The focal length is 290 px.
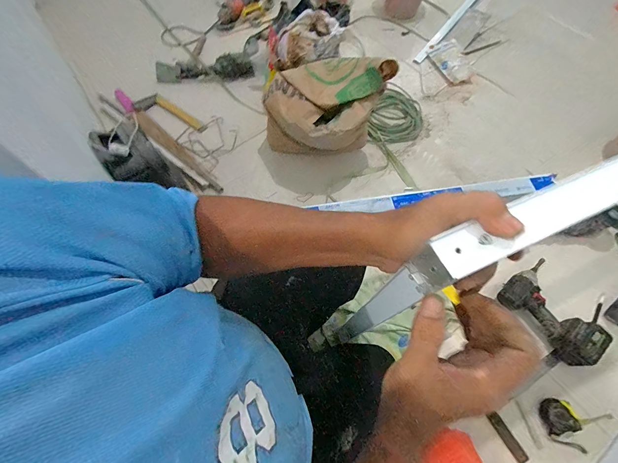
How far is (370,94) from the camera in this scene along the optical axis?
0.84 meters

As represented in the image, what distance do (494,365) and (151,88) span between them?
5.126 feet

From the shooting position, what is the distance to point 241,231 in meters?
0.32

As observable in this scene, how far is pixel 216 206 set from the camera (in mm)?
337

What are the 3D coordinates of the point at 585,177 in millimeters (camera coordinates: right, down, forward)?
(230, -45, 246)

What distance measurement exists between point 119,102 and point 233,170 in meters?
0.68

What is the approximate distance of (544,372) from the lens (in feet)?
2.51

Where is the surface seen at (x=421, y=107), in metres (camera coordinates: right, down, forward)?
(0.447, -0.492, 1.170)

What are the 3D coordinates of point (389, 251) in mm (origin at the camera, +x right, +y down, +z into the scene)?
(72, 18, 266)

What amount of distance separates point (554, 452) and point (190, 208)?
958mm

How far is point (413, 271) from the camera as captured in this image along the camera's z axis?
0.896 feet

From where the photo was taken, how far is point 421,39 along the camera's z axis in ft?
4.49

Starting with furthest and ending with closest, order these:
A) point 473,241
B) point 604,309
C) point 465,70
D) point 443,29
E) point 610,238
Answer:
point 443,29 → point 465,70 → point 610,238 → point 604,309 → point 473,241

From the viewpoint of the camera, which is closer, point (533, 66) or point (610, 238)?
point (610, 238)

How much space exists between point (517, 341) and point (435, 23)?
65.11 inches

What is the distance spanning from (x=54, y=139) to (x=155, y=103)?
2.111 ft

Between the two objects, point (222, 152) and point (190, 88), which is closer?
point (222, 152)

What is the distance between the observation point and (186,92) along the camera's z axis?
1304 mm

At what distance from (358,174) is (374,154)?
0.10m

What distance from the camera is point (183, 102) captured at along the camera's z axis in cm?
131.1

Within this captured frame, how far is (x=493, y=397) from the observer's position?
23.1 cm

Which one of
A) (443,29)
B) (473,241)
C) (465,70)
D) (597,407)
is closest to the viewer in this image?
(473,241)

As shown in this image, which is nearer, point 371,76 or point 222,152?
point 371,76
